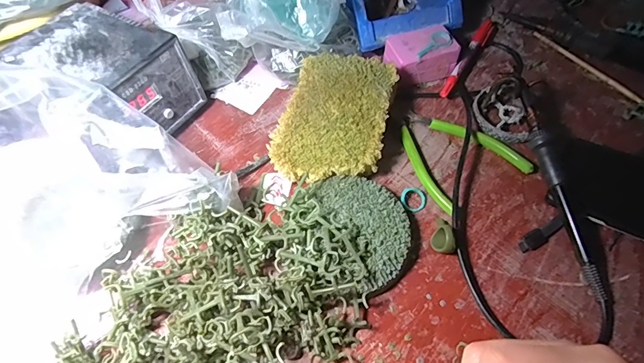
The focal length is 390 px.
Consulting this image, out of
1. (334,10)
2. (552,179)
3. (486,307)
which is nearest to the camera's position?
(486,307)

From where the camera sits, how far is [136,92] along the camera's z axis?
336 millimetres

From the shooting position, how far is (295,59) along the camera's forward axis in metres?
0.408

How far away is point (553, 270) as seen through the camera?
0.315 metres

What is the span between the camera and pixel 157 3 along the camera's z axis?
392 millimetres

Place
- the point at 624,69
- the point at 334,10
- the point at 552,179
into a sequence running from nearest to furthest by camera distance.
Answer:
the point at 552,179, the point at 334,10, the point at 624,69

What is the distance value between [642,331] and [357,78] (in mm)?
303

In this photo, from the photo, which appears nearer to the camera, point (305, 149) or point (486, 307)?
point (486, 307)

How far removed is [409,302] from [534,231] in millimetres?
123

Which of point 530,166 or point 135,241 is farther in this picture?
point 530,166

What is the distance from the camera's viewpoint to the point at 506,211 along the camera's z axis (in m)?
0.345

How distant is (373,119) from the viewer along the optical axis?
34.5 centimetres

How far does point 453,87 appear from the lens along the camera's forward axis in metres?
0.406

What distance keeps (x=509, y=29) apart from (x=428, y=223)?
29.6 cm

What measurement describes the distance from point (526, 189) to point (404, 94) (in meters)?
0.153

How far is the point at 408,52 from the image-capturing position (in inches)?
15.82

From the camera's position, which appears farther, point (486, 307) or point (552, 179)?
point (552, 179)

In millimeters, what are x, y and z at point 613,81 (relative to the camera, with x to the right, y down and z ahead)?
(315, -108, 419)

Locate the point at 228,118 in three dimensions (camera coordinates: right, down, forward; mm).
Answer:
(-99, -67, 411)

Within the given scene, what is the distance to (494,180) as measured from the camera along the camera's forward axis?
362mm

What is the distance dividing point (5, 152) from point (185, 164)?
0.132 meters

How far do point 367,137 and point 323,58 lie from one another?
0.101m

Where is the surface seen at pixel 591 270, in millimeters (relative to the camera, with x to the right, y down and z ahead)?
(210, 69, 303)
